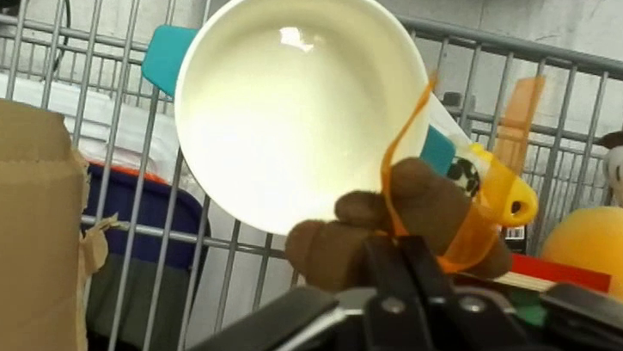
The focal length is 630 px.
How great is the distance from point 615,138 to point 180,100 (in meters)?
0.257

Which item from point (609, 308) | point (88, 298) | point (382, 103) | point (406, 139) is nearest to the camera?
point (609, 308)

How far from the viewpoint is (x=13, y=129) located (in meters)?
0.282

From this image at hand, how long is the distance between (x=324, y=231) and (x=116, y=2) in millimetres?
975

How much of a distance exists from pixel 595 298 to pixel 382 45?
8.43 inches

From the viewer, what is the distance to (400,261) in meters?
0.151

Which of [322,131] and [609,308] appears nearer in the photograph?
[609,308]

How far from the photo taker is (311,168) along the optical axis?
0.346 metres

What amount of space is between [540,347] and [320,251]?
80mm

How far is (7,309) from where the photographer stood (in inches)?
10.68

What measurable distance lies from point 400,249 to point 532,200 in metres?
0.230

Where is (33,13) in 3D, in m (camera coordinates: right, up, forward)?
(-0.457, 0.265, 1.039)

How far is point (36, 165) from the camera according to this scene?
29.8cm

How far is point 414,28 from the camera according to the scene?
37.3 centimetres

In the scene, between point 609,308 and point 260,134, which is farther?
point 260,134

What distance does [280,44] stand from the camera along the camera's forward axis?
1.110 feet

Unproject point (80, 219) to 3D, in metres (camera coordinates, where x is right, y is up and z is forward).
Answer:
(-0.133, -0.025, 0.357)

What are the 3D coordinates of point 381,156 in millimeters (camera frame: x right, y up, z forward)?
(36, 10, 326)

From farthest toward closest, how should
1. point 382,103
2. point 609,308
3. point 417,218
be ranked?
point 382,103
point 417,218
point 609,308

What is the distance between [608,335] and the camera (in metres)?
0.115

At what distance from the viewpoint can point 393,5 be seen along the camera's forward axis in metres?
1.098

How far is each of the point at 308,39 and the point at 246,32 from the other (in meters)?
0.033

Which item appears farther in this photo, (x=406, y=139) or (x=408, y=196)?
(x=406, y=139)
